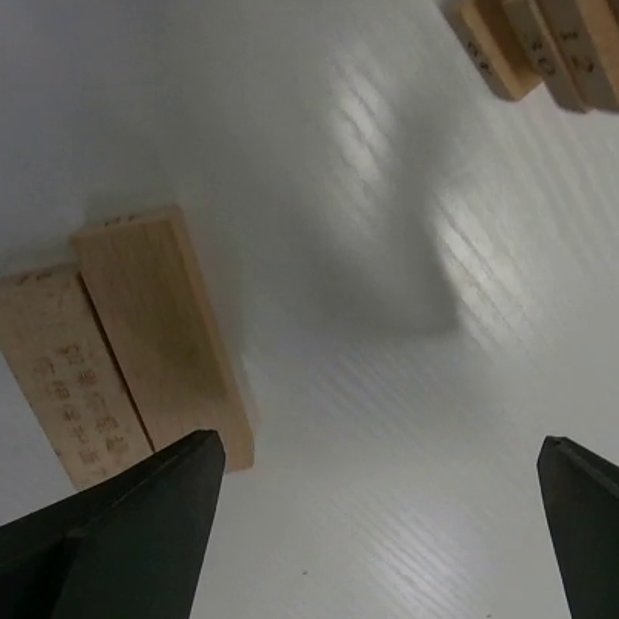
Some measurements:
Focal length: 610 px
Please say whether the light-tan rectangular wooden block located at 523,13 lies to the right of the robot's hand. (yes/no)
Yes

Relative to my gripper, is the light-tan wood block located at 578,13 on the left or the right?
For the light-tan wood block located at 578,13, it's right.

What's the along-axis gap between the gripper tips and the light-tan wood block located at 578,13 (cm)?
2 centimeters forward.

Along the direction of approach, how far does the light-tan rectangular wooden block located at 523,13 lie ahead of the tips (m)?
0.04 meters forward.

